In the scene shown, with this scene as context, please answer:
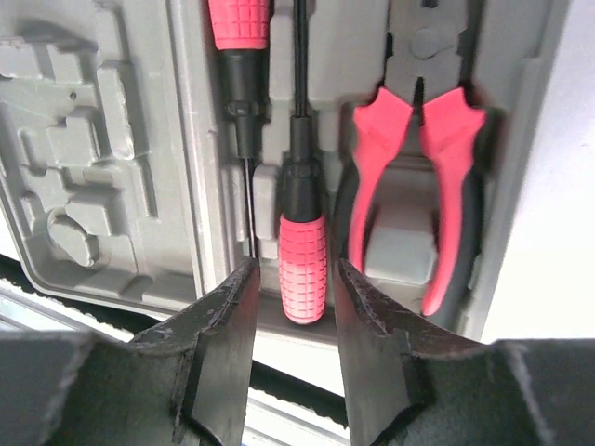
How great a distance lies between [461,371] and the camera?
0.043m

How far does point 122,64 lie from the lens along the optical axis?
0.161 meters

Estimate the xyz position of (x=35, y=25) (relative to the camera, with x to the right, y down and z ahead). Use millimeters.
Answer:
(-121, -90, 164)

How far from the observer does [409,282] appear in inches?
5.86

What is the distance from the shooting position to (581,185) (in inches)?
5.46

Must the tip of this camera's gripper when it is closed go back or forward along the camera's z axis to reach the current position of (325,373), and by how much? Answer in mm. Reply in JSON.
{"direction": "forward", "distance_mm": 66}

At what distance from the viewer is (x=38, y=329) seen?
0.914 feet

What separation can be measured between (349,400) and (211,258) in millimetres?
95

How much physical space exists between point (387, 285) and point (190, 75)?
11.7 cm

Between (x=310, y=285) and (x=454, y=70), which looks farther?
(x=310, y=285)

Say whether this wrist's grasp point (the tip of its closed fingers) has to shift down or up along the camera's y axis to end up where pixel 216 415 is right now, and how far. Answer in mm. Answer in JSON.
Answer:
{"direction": "down", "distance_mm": 22}

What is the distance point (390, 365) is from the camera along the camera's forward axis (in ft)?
0.206

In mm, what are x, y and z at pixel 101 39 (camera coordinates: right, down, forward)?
(-87, -80, 158)

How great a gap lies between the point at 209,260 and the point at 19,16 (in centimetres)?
14.1

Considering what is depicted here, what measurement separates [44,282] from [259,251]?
0.482ft

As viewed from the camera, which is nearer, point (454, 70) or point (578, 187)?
point (454, 70)

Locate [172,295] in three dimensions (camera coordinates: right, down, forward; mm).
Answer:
(-70, 40, 198)

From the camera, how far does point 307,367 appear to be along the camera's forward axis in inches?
8.55

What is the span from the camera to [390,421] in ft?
0.220

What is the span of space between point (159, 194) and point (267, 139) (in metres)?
0.075

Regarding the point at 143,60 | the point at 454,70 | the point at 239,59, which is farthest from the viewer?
the point at 143,60

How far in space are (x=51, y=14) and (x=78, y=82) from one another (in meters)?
0.031

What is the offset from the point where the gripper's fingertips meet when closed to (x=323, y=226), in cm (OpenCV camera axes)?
(1.2, -1.5, 0.7)

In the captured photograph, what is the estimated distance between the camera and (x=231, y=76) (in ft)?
0.463

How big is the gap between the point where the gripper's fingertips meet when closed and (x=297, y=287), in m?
0.018

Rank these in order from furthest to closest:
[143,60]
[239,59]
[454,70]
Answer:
[143,60], [239,59], [454,70]

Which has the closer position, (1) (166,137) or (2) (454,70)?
(2) (454,70)
